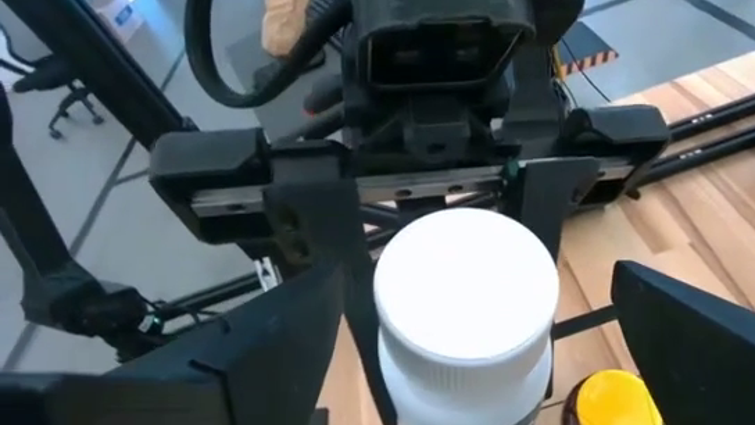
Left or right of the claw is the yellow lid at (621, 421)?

Right, I think.

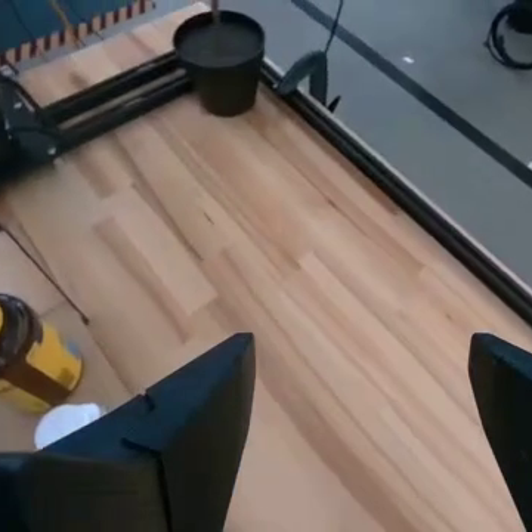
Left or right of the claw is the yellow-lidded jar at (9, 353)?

Left, I think.

